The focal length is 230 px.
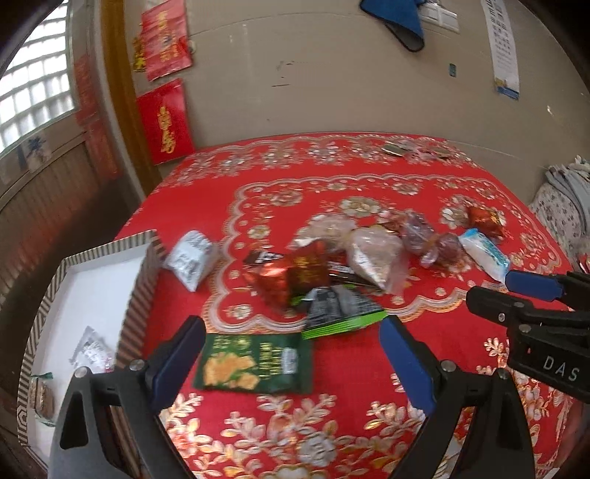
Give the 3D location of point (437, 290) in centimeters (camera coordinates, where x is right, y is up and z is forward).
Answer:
(14.7, -3.8, 19.2)

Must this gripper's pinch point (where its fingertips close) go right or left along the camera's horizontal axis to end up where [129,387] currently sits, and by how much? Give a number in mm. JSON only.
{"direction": "left", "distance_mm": 54}

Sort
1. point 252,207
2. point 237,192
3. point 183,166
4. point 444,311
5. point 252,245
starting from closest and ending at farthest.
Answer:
1. point 444,311
2. point 252,245
3. point 252,207
4. point 237,192
5. point 183,166

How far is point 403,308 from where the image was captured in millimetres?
185

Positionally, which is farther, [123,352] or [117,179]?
[117,179]

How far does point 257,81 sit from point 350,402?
0.70m

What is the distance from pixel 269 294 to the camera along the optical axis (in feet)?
0.61

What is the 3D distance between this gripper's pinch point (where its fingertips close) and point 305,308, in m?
0.06

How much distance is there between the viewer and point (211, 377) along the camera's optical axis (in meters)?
0.15

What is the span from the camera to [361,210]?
0.29 metres

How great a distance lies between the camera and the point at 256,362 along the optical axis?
0.503 feet

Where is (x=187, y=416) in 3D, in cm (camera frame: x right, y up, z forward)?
(-8.1, -12.7, 13.0)

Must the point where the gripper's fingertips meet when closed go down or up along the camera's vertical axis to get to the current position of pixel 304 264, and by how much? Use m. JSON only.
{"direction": "up", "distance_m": 0.026}

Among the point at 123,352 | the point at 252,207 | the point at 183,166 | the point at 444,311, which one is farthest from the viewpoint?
the point at 183,166

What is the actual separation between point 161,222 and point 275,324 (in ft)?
0.88

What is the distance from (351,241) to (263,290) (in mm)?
88

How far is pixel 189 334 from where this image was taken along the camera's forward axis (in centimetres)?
9.1

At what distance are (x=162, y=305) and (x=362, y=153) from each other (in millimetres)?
469

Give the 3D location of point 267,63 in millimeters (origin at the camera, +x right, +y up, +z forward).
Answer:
(-65, 520, 456)

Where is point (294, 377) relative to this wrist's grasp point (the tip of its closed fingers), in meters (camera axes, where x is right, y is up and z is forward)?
(0.003, -0.052, 0.013)

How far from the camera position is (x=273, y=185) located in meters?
0.37

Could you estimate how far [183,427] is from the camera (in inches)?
4.81

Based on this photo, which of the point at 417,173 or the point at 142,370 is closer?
the point at 142,370

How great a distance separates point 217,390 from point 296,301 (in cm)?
10.0

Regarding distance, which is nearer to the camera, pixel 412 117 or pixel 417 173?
pixel 417 173

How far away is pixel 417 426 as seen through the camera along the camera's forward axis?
4.32 inches

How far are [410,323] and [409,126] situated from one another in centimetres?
66.7
